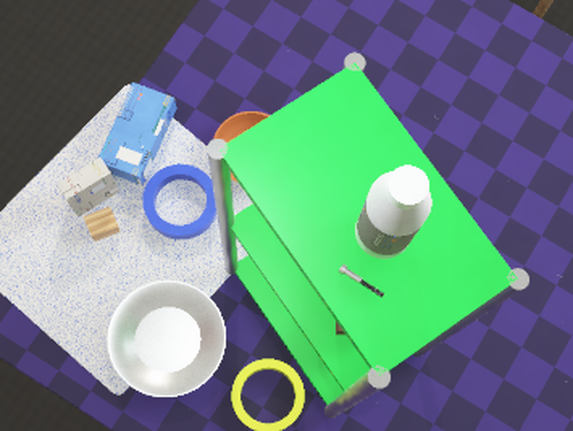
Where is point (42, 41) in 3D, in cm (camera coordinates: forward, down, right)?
(236.2, -46.7, -65.6)

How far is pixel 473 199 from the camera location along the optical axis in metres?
1.278

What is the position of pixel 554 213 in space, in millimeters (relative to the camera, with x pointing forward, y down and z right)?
(1276, -2, 396)

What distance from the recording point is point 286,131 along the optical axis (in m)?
0.784

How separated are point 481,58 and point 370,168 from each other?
640mm

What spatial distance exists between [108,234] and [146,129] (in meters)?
0.159

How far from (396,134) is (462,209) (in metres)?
0.090

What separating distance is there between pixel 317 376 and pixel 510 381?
10.84 inches

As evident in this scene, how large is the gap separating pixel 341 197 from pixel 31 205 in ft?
2.089

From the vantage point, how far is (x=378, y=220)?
0.667 metres

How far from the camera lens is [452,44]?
1.348 meters

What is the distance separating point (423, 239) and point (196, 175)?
55.3cm

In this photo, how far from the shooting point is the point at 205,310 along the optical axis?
3.941 ft

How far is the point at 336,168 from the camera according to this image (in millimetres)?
775

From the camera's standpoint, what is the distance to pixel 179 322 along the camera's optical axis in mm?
1205

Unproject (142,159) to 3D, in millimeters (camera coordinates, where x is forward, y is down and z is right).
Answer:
(1233, -80, -204)

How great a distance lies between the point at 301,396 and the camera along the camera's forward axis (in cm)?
116.4

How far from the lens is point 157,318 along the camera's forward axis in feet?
3.955
